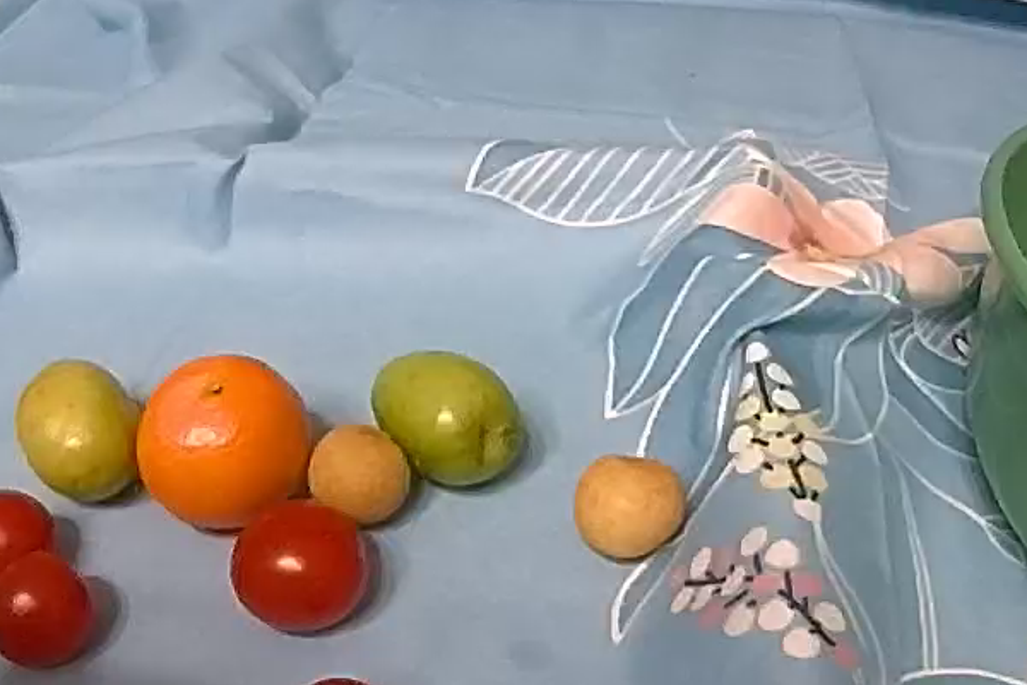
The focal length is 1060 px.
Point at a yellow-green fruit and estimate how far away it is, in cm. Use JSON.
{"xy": [77, 430], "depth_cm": 26.5}
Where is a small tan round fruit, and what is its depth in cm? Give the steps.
Pixel: (360, 473)
Edges: (314, 448), (410, 498)
Apparent size = √((410 − 314)² + (498 − 448)²) = 108 px
Real size ≈ 2.7 cm
Distance = focal length × real size ÷ apparent size = 1060 × 2.7 ÷ 108 = 26.5 cm
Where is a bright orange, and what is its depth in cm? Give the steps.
Pixel: (223, 442)
Edges: (144, 487), (301, 396)
Apparent size = √((301 − 144)² + (487 − 396)²) = 181 px
Real size ≈ 4.7 cm
Distance = focal length × real size ÷ apparent size = 1060 × 4.7 ÷ 181 = 27.5 cm
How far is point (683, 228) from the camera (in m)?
0.330
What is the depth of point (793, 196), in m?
0.338
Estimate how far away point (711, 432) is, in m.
0.278
